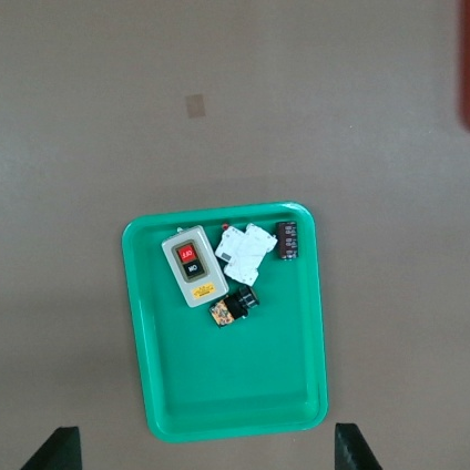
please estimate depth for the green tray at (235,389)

25.5 in

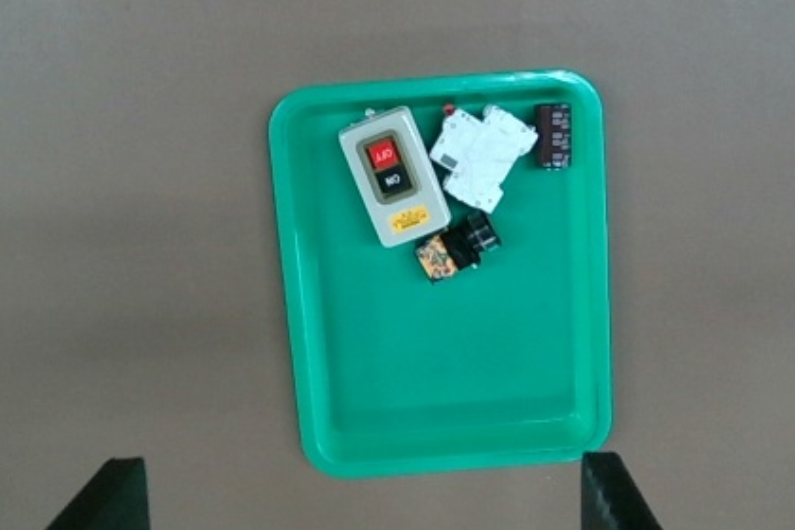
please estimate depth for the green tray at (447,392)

25.4 in

